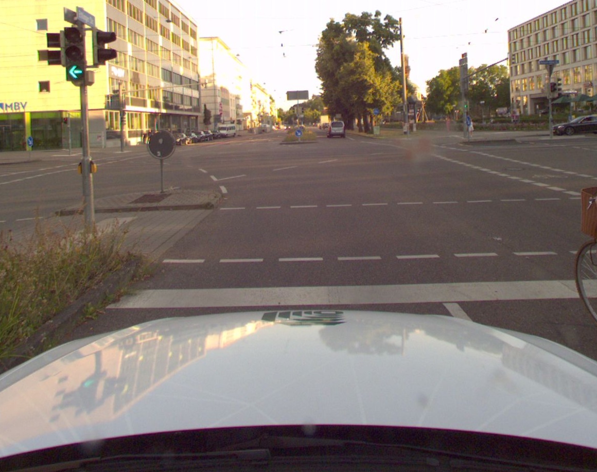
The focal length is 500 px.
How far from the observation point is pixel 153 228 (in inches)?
314

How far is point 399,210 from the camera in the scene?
30.0 ft

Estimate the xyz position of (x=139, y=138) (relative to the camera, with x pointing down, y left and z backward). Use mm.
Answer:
(-12443, 20788, -64083)

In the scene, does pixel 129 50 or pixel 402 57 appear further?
pixel 129 50

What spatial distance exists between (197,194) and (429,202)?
496 cm

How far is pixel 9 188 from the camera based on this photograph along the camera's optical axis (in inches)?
631

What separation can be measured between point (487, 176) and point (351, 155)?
370 inches

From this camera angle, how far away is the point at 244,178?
15.2m

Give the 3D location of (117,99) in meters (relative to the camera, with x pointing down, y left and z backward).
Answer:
(-12.33, 16.86, -44.74)

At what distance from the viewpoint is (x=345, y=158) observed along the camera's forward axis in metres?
20.8

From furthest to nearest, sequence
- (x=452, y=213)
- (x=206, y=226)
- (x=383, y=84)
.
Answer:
(x=383, y=84)
(x=452, y=213)
(x=206, y=226)

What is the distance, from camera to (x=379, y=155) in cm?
2162

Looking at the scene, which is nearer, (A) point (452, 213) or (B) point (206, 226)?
(B) point (206, 226)

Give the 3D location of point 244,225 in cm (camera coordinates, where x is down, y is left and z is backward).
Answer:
(-18, 85, -813)

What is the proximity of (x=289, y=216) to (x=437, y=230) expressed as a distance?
257cm

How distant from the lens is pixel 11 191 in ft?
49.6

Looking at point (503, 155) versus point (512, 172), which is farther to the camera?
point (503, 155)

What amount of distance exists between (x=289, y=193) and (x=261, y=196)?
91 cm

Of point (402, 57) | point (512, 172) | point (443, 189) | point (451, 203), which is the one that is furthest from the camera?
point (402, 57)

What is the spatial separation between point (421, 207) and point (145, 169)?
45.9 ft

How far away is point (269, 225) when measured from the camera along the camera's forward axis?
8201mm

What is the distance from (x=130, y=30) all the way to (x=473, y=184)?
57.4 meters

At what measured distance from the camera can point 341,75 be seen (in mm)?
60998
